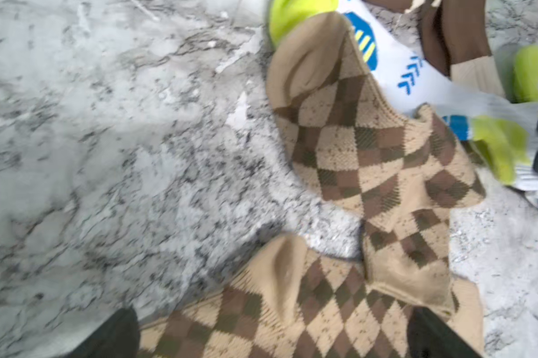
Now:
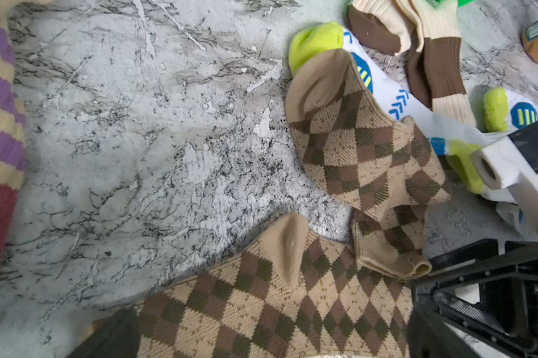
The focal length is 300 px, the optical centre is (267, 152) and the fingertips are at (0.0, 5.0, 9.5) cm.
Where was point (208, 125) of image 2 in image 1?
[166, 120]
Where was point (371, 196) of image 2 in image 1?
[377, 202]
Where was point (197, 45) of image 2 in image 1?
[148, 15]
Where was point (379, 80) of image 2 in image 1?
[386, 46]
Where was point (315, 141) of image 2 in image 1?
[306, 136]
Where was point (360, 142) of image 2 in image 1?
[361, 144]
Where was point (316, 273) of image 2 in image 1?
[317, 303]
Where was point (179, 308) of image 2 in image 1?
[145, 357]
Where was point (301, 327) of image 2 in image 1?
out of view
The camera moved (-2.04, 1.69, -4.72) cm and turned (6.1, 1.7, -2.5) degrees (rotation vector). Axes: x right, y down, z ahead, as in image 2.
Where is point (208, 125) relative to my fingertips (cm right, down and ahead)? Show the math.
Match in image 1: (166, 120)
Lens distortion: small
With the camera's turn undone = (166, 120) rotated by (-6.1, -1.7, 2.5) degrees = (157, 147)
Shift in x = 157 - 208 = -51 px
Pixels from centre = 157 - 267 = -110 px
Depth = (focal length * move right - pixels from centre * move ahead) / shift = (300 * (-2.04) - (-110) * (-4.72)) / (-51) = (-612 - 519.2) / (-51) = -1131.2 / (-51) = 22.2 cm
Right of the camera ≈ -4.4 cm
Down from the camera ≈ -1.8 cm
From the fingertips = (right, down, depth) - fingertips = (-4.4, -1.8, 22.2) - (0.0, 5.0, 9.5) = (-4.4, -6.8, 12.7) cm
If I closed now, would that point be between the fingertips? no
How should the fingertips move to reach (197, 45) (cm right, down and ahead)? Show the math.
Match in image 1: (148, 15)
Lens distortion: small
With the camera's turn undone = (148, 15) rotated by (-6.1, -1.7, 2.5) degrees = (148, 46)
Shift in x = 148 - 197 = -49 px
Pixels from centre = 148 - 267 = -119 px
Depth = (focal length * move right - pixels from centre * move ahead) / shift = (300 * (-2.04) - (-119) * (-4.72)) / (-49) = (-612 - 561.68) / (-49) = -1173.68 / (-49) = 24.0 cm
Right of the camera ≈ -5.6 cm
Down from the camera ≈ -8.0 cm
From the fingertips = (right, down, depth) - fingertips = (-5.6, -8.0, 24.0) - (0.0, 5.0, 9.5) = (-5.6, -13.0, 14.5) cm
If I closed now, would that point be between the fingertips? no
